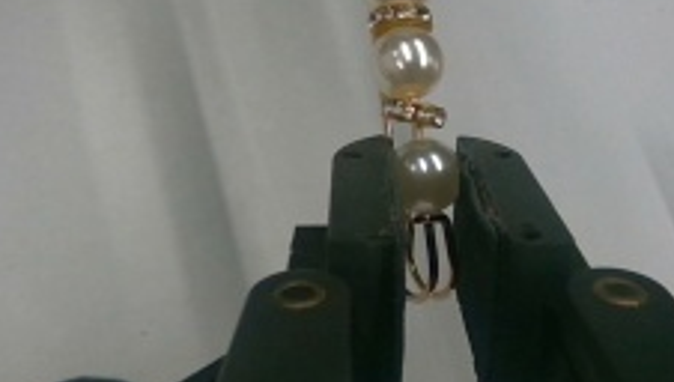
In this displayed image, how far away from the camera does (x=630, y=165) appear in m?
0.18

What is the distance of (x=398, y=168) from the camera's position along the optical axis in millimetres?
91

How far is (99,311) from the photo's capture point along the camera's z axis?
0.14 metres

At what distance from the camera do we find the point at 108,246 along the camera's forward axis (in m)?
0.14

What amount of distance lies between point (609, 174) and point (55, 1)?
15.3 cm

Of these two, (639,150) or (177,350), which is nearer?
(177,350)

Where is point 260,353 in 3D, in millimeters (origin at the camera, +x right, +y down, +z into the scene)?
(-7, 15, 61)

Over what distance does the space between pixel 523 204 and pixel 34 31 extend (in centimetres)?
12.3

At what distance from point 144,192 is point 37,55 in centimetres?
4.1

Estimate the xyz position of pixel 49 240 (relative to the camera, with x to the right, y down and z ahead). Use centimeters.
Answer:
(-6.0, 1.0, 13.9)

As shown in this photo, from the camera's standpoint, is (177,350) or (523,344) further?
(177,350)

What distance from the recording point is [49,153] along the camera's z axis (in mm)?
144

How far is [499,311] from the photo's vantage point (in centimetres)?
7.5

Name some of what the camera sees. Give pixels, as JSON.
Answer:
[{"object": "pearl-and-gold bead pin", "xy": [401, 22]}]

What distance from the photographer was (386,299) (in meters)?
0.08

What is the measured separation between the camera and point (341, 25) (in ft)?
0.57

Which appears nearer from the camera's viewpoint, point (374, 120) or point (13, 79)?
point (13, 79)

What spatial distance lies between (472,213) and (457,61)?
0.10 m
